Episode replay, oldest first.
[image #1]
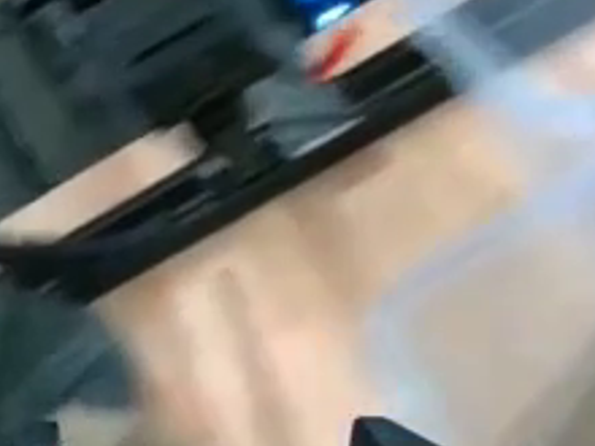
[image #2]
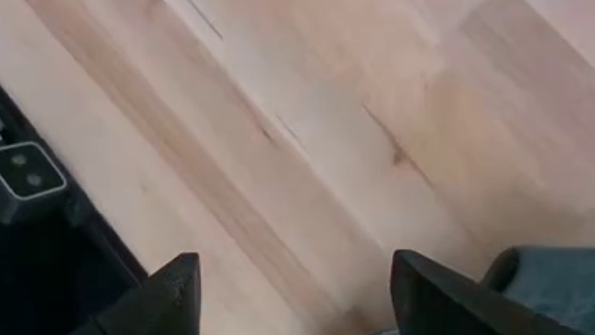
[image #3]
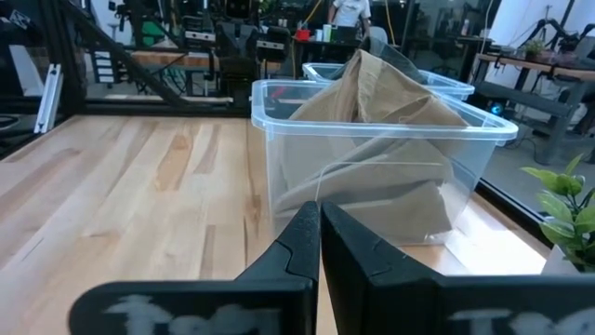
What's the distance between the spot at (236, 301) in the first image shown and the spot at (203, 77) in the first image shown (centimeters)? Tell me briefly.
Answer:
Around 15.0 centimeters.
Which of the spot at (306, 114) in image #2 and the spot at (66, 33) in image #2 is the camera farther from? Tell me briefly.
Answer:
My answer is the spot at (66, 33) in image #2.
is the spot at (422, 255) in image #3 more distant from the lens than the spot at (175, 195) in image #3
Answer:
no
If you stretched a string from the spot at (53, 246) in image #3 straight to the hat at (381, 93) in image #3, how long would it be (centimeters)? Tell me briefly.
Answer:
Straight line: 42.2 centimeters.
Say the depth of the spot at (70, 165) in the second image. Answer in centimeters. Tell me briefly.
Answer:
Close to 35.4 centimeters.
